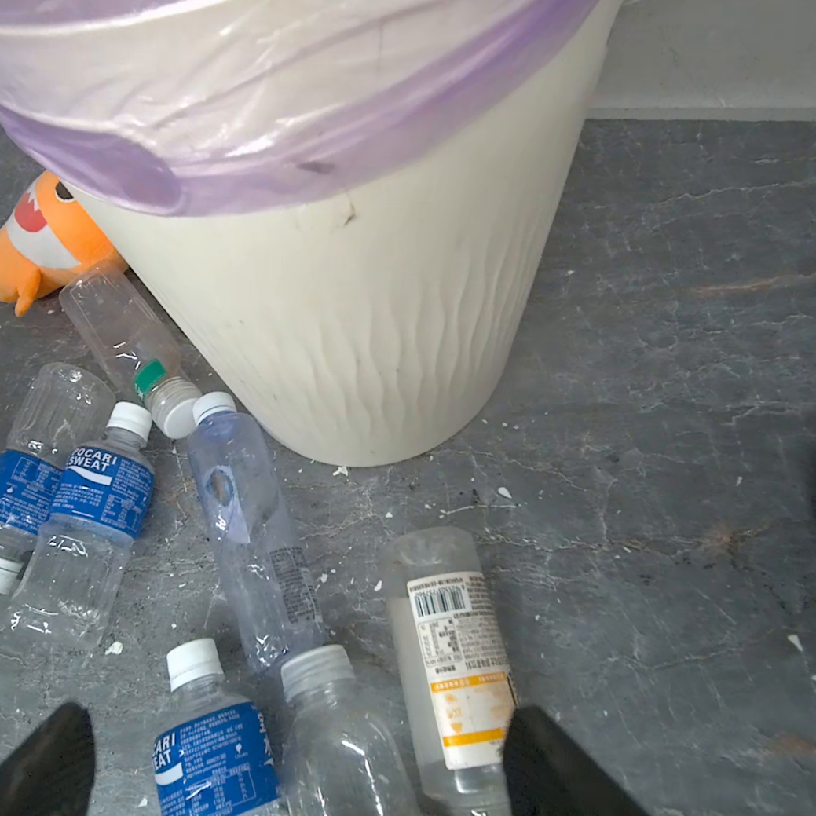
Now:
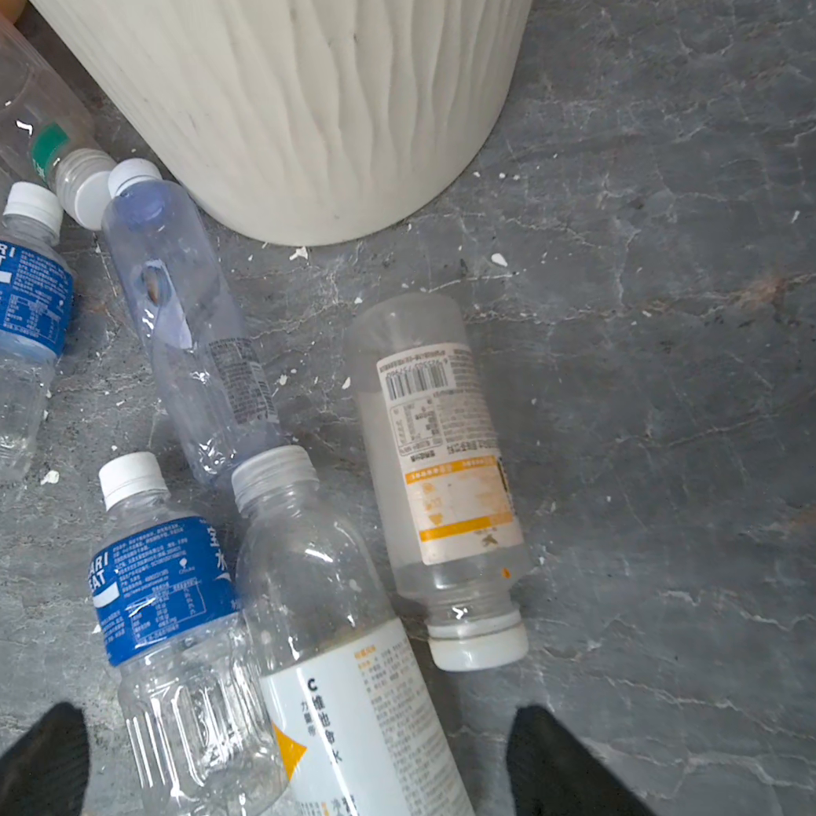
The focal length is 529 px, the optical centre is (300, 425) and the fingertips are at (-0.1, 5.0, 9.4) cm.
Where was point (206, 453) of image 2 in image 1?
[262, 647]
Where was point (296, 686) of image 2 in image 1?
out of view
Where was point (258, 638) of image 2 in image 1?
out of view
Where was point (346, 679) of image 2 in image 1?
out of view
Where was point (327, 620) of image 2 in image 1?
[358, 810]
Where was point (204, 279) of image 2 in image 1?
[266, 492]
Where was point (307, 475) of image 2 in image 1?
[345, 673]
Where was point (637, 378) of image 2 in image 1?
[623, 605]
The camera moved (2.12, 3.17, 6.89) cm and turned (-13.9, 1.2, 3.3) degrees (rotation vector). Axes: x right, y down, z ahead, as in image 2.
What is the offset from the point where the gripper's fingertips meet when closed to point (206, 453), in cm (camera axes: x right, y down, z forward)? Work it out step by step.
Same point in image 1: (262, 647)
Lens distortion: small, but non-square pixels can throw off triangulation
Estimated depth ≈ 25.1 cm
Right of the camera = (x - centre x) · depth / focal length = (206 - 300) · 25.1 / 529 = -4.5 cm
Down from the camera = (y - centre y) · depth / focal length = (453 - 425) · 25.1 / 529 = 1.3 cm
Offset = (right, down, depth) - fingertips = (-4.5, 1.3, 25.1) - (-0.1, 5.0, 9.4) = (-4.4, -3.7, 15.7) cm
Between the fingers? no
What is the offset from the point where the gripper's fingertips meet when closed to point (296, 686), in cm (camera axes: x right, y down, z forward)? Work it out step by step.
Same point in image 1: out of view, so can't triangulate
Estimated depth ≈ 20.5 cm
Right of the camera ≈ -0.1 cm
Down from the camera ≈ 9.5 cm
Offset = (right, down, depth) - fingertips = (-0.1, 9.5, 20.5) - (-0.1, 5.0, 9.4) = (0.0, 4.5, 11.1) cm
Between the fingers? no
